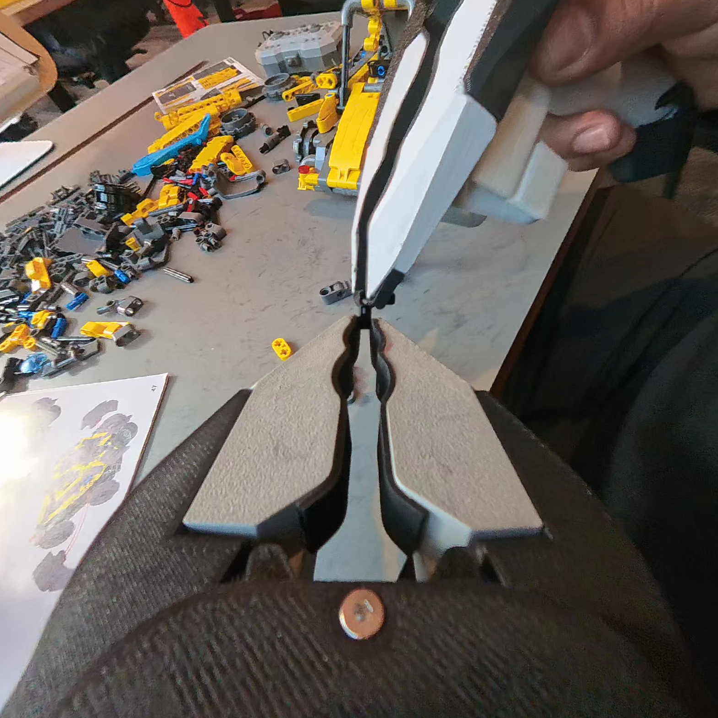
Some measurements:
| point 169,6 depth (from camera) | 2.499 metres. |
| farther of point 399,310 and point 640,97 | Point 399,310. |
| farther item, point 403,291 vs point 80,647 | Point 403,291. |
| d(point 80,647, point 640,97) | 0.224 metres. |
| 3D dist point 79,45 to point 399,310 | 2.015 metres. |
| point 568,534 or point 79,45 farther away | Point 79,45. |
